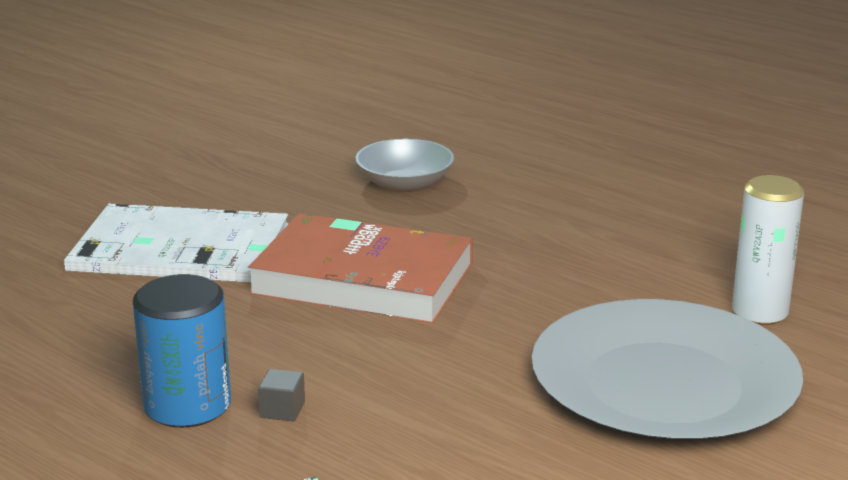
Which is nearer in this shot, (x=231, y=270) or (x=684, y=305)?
(x=684, y=305)

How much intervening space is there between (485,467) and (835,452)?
28.5cm

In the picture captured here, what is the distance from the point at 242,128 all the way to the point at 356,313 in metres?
0.503

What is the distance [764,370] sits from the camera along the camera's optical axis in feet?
4.116

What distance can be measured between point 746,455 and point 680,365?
0.137m

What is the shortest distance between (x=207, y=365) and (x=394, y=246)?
1.024 ft

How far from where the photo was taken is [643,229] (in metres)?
1.536

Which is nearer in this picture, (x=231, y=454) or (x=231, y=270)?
(x=231, y=454)

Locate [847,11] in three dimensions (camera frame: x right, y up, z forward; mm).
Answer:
(660, 356, 2238)

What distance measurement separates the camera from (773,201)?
1291 mm

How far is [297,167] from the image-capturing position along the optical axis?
5.537 ft

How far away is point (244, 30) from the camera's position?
7.067 feet

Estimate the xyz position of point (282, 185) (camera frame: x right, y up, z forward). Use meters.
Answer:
(-0.162, 0.062, 1.641)

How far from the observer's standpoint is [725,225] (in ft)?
5.069

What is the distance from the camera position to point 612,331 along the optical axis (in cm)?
131.9

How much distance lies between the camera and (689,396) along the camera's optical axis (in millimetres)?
1231

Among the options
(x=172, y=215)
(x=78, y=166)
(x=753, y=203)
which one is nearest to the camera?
(x=753, y=203)
